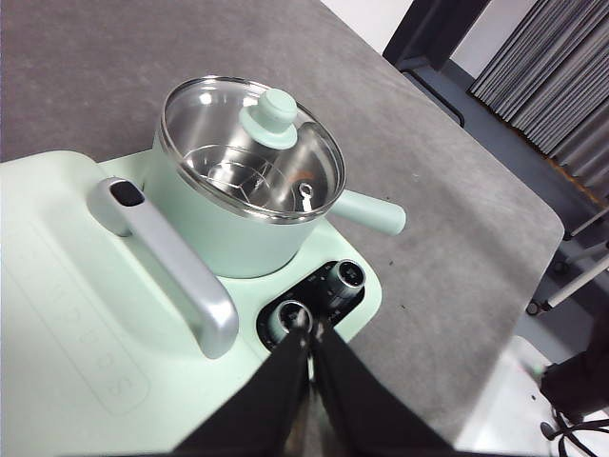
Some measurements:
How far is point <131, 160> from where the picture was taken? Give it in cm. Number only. 40.2
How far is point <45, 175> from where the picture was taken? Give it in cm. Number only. 31.5
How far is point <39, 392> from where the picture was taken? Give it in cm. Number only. 23.4
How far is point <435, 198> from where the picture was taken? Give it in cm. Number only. 70.2
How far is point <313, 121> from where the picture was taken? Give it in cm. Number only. 40.0
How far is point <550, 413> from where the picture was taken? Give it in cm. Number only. 50.5
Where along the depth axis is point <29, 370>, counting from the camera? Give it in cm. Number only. 23.8
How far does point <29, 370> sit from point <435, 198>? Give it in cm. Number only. 59.9
